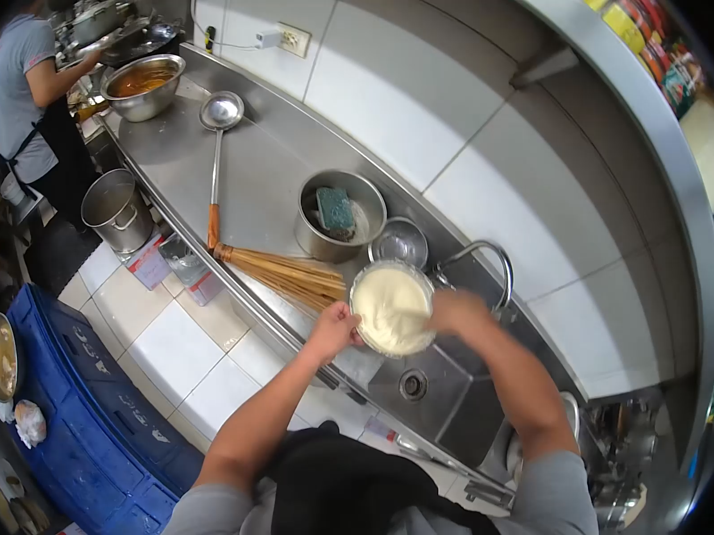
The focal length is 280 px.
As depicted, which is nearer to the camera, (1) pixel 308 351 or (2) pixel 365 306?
(1) pixel 308 351

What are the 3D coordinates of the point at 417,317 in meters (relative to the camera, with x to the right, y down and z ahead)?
(0.140, 0.116, 0.622)

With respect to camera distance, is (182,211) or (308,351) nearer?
(308,351)

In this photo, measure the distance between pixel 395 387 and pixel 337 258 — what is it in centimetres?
50.4

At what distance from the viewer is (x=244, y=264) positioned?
0.545m

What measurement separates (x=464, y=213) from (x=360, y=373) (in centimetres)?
42.6

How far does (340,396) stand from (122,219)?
4.292 ft

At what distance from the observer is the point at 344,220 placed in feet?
2.081

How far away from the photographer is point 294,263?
56.2 cm

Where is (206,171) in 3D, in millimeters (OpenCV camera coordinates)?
(-430, -281, 674)

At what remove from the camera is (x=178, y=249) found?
93.4 cm

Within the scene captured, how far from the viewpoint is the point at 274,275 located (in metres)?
0.549

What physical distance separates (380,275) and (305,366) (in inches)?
10.59

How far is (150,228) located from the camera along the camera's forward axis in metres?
0.894

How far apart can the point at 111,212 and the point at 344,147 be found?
0.827 metres

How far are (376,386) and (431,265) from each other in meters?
0.429

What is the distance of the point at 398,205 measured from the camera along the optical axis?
664mm

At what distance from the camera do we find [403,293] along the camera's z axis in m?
0.624

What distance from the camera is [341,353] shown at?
581mm

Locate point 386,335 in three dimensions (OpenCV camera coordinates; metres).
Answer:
(0.061, 0.140, 0.551)
